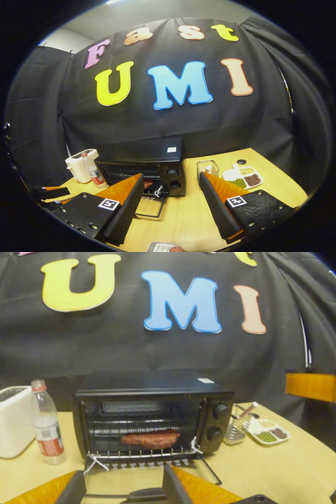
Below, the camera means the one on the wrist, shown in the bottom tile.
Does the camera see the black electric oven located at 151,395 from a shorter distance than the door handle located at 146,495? Nope.
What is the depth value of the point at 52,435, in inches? 11 inches.
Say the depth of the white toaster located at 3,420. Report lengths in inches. 10 inches.
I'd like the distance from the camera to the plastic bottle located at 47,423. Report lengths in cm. 27 centimeters.
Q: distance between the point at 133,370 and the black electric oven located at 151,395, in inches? 14 inches.
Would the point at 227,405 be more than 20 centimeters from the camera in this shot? Yep.
